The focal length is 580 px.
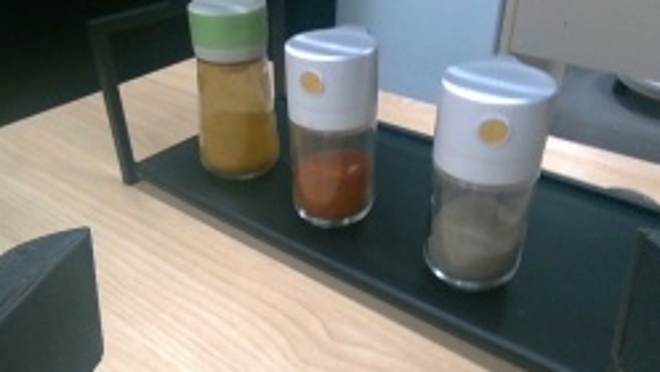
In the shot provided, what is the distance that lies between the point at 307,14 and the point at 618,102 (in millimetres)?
1315

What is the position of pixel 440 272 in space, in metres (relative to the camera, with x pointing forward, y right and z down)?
(0.364, 0.069, 0.054)

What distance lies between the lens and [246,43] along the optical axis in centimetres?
43.5

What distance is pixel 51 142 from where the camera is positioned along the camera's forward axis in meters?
0.594

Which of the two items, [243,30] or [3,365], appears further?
[243,30]

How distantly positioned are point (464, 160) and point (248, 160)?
0.727 ft

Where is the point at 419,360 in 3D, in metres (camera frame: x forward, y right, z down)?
(0.335, 0.052, 0.102)

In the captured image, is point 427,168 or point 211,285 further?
point 427,168

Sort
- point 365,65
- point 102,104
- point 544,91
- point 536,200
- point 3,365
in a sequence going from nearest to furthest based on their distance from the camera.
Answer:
point 3,365, point 544,91, point 365,65, point 536,200, point 102,104

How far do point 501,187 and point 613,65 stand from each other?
4.990ft

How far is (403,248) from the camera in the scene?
404 millimetres

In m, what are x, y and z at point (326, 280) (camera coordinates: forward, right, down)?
(0.398, -0.003, 0.065)

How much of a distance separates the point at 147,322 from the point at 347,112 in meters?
0.185

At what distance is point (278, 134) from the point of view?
1.836 feet

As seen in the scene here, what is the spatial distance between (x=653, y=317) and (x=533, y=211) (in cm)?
37.0

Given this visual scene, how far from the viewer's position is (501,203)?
0.325 metres

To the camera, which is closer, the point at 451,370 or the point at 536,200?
the point at 451,370

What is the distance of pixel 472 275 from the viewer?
1.161 feet

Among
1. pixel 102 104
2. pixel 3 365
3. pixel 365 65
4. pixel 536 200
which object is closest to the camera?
pixel 3 365

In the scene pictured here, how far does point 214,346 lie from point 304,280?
0.271 ft

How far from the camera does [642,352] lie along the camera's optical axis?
0.093 meters

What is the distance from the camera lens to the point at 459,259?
35.0 cm

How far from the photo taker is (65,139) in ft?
1.963
